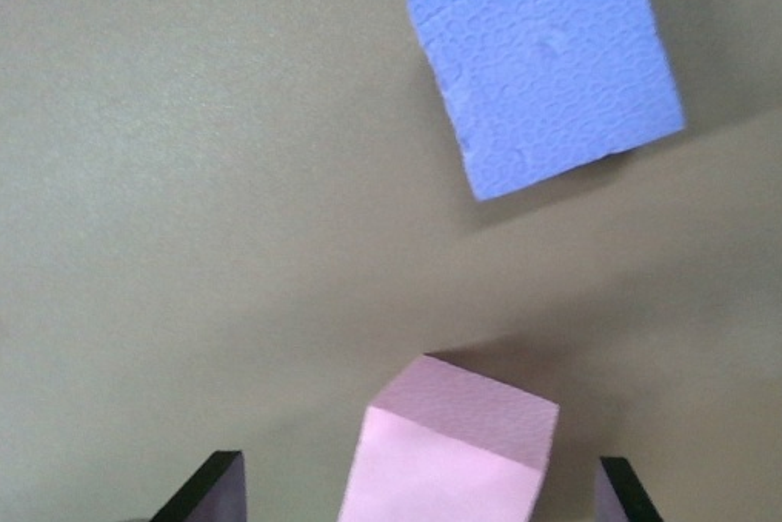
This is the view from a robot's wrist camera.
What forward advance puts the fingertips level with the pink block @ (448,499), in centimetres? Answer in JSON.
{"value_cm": 2.0}
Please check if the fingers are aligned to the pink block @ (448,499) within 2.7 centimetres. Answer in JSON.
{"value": true}
